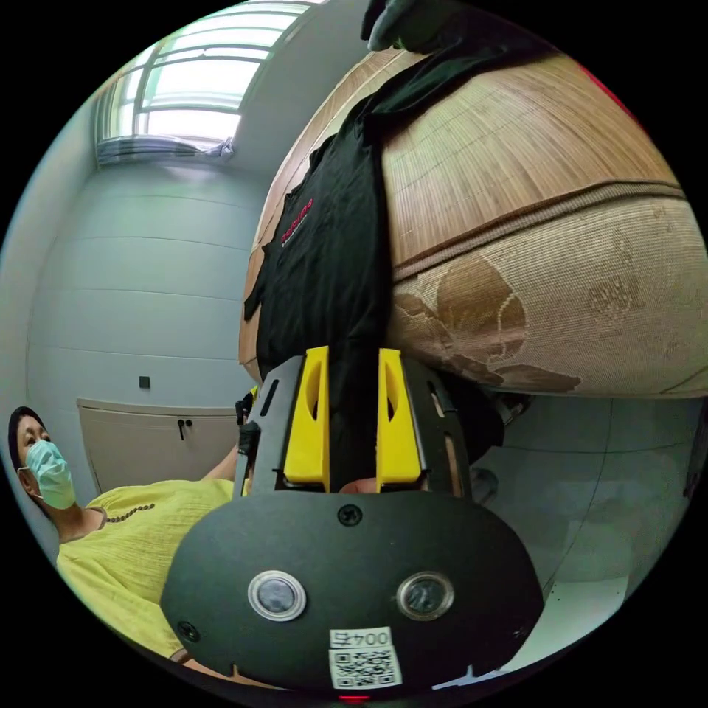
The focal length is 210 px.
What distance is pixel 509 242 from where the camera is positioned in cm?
10.5

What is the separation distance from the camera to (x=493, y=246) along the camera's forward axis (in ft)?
0.38
